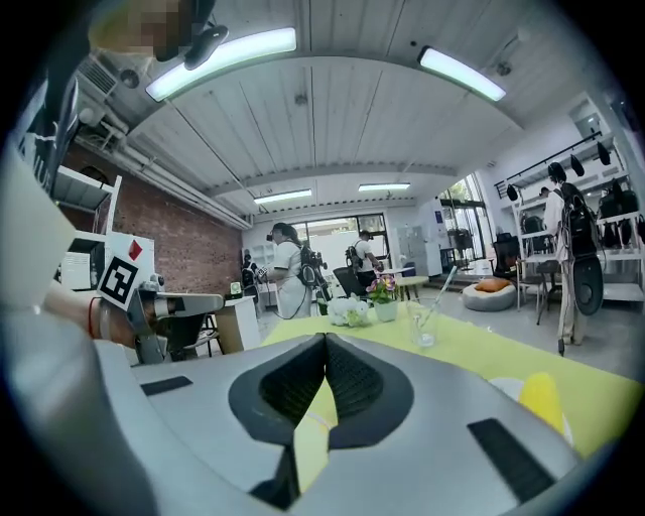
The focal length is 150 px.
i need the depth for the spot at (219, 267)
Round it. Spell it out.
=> Three hundred twenty-one centimetres.
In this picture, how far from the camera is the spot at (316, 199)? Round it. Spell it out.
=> Four hundred ten centimetres.
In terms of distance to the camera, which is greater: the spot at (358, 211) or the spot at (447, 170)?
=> The spot at (358, 211).
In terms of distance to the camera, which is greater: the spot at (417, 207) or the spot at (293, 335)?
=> The spot at (417, 207).
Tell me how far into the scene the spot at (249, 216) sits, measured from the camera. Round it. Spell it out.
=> Four hundred forty-two centimetres.
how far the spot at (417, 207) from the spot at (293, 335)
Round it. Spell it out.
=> Five hundred twenty-seven centimetres.
